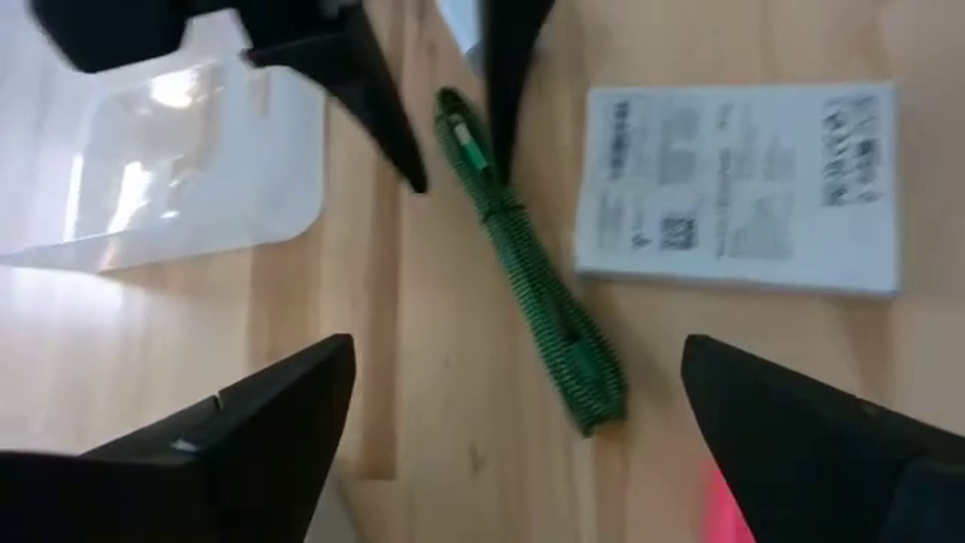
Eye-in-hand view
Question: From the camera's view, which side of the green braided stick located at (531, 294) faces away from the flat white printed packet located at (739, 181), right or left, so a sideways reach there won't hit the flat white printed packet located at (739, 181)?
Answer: left

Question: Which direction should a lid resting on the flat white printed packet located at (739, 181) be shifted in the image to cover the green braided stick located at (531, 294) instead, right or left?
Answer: left

